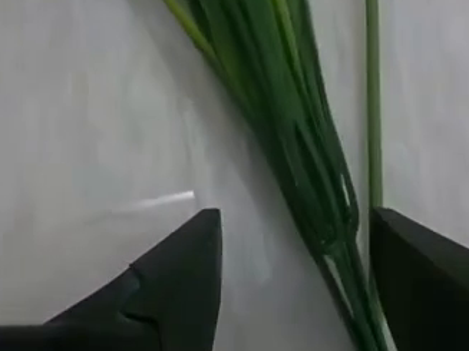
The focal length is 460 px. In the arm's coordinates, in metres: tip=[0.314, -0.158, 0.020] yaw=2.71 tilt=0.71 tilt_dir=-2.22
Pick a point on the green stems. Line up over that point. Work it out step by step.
Green stems: pixel (286, 60)
Where the gripper would land: (273, 241)
Gap right in the picture: about -0.001 m
Gap up in the picture: about 0.047 m
Picture right, in the arm's axes = (cos(yaw), sin(yaw)) = (cos(2.71), sin(2.71)) = (-0.908, 0.418)
Picture up, in the arm's axes = (-sin(yaw), cos(yaw)) = (-0.418, -0.908)
Move = gap right * picture right + gap up * picture up = -0.001 * (-0.908, 0.418) + 0.047 * (-0.418, -0.908) = (-0.019, -0.043) m
New position = tip + move = (0.314, -0.158) + (-0.019, -0.043) = (0.295, -0.201) m
Distance to move = sqrt((-0.019)^2 + (-0.043)^2) = 0.047 m
Lined up before moving (within 0.02 m)? 0.047 >= 0.02, so no
